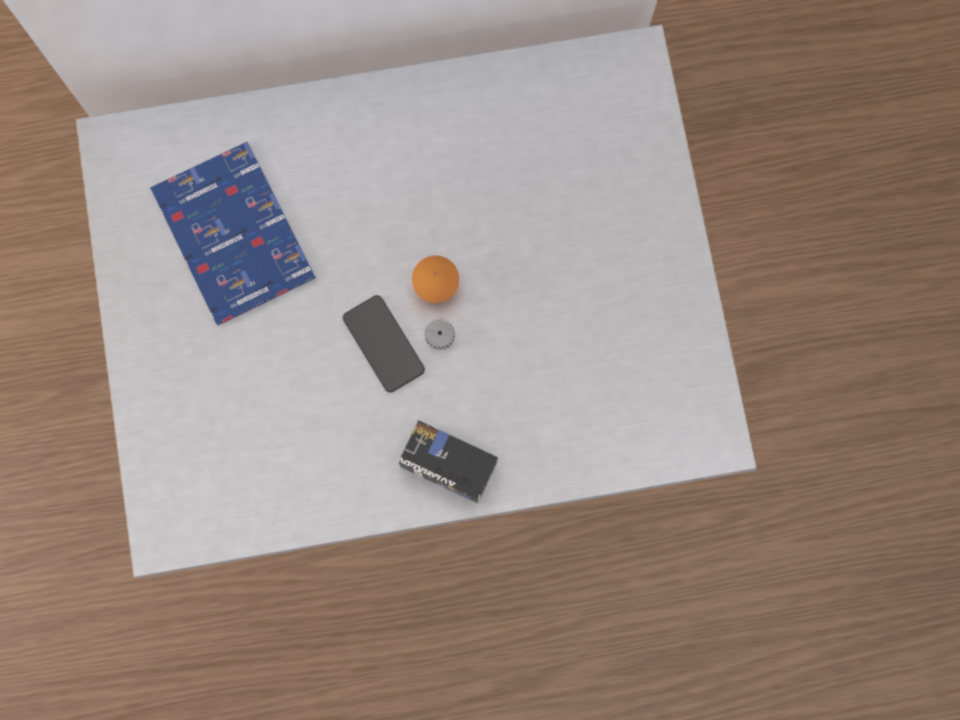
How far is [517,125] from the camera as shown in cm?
222.2

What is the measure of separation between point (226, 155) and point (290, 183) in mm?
110

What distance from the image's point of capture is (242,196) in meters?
2.185

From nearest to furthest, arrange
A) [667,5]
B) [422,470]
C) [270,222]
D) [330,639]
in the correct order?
[422,470] < [270,222] < [330,639] < [667,5]

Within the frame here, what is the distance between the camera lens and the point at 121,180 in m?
2.199

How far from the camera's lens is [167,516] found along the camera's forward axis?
2100mm

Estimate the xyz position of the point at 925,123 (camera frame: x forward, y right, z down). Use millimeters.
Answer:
(3213, 1027, -545)

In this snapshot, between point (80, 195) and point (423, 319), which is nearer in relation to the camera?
point (423, 319)

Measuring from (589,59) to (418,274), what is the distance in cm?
46.4

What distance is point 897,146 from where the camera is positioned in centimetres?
320.1

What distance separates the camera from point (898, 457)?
306.5 centimetres

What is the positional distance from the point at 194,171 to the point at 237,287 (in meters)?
0.202

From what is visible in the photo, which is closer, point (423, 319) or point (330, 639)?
point (423, 319)

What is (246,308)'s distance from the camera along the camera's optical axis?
215.1cm

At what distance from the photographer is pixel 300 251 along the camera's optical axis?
85.39 inches

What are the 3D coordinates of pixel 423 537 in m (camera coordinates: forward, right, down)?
(3.024, -0.123, 0.385)

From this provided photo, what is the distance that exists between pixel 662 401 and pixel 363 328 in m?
0.473
